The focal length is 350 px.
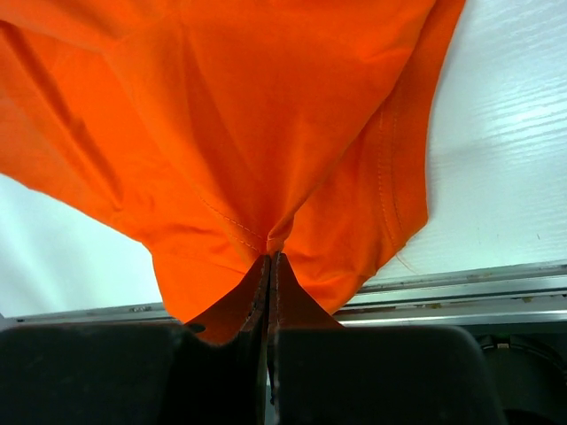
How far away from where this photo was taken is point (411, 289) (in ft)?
0.93

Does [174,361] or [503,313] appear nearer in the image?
[174,361]

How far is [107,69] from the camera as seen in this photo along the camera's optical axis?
296 millimetres

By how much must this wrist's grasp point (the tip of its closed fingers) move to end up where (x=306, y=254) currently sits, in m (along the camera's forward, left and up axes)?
(0.142, -0.022, -0.014)

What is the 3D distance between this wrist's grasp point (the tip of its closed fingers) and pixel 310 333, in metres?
0.12

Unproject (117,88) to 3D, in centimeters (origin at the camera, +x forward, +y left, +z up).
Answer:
(30.1, 14.6, 11.0)

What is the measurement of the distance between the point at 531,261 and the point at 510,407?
0.09m

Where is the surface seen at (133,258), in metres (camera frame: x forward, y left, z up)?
(0.413, 0.180, -0.051)

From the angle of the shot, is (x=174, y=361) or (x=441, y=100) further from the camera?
(x=441, y=100)

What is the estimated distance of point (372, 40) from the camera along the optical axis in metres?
0.20

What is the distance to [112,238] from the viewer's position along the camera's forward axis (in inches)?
16.24

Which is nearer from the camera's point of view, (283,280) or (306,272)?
(283,280)

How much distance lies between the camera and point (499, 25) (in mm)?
175

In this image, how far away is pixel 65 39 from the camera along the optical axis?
0.922 feet

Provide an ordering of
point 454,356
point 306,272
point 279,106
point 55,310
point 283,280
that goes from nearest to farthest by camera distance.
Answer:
1. point 454,356
2. point 283,280
3. point 279,106
4. point 306,272
5. point 55,310

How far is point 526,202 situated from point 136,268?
0.39 meters

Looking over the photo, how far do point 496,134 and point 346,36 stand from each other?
0.10 m

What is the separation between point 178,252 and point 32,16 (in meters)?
0.23

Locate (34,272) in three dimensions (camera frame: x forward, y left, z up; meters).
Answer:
(0.546, 0.395, -0.090)

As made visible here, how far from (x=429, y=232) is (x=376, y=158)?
0.07 m

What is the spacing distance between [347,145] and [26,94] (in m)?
0.34

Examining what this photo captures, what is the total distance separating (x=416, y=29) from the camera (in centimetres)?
18.6

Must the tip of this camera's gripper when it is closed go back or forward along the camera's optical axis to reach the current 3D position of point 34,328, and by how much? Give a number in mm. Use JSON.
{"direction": "back", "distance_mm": 115}

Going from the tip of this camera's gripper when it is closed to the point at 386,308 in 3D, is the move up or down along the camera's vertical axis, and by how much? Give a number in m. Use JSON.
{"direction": "down", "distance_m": 0.062}

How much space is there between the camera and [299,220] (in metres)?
0.28

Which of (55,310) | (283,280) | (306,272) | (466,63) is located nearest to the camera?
(283,280)

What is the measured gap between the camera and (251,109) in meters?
0.24
